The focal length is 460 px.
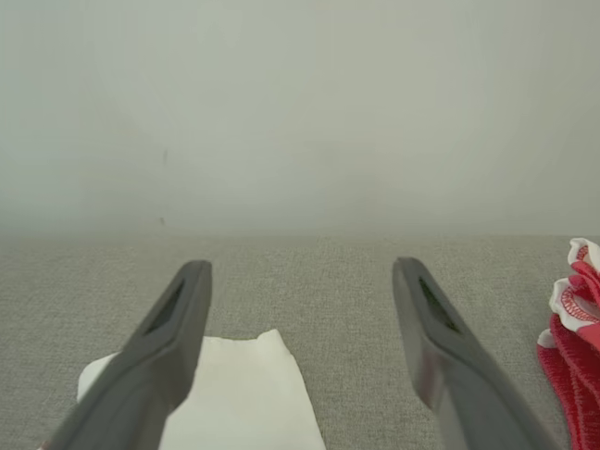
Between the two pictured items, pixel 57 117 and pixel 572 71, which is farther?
pixel 57 117

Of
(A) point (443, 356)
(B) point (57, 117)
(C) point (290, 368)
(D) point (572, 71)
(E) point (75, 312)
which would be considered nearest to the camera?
(A) point (443, 356)

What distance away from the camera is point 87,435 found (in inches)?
2.55

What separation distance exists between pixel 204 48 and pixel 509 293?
1.177 ft

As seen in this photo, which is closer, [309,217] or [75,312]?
[75,312]

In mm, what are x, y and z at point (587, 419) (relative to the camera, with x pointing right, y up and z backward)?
(136, -92, -201)

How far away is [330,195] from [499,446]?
0.472 m

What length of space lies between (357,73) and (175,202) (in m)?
0.260

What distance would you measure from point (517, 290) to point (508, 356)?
6.6cm

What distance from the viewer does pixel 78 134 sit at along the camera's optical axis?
52.0 centimetres

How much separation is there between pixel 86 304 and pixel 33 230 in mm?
347

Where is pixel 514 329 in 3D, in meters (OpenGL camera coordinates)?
(0.134, -0.065, -0.274)

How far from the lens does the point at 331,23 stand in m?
0.437

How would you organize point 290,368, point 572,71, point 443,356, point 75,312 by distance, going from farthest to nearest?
point 572,71 → point 75,312 → point 290,368 → point 443,356

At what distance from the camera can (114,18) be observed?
0.452m

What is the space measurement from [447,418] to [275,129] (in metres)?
0.446

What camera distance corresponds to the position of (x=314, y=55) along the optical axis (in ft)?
1.484

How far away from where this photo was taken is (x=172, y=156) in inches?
20.64

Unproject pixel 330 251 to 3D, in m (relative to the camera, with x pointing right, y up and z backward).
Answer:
(0.024, -0.021, -0.361)

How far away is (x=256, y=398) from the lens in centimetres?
24.0

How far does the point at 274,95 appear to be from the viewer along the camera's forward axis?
0.478 metres

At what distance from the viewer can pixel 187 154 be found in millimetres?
521

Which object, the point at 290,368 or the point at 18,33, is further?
the point at 18,33
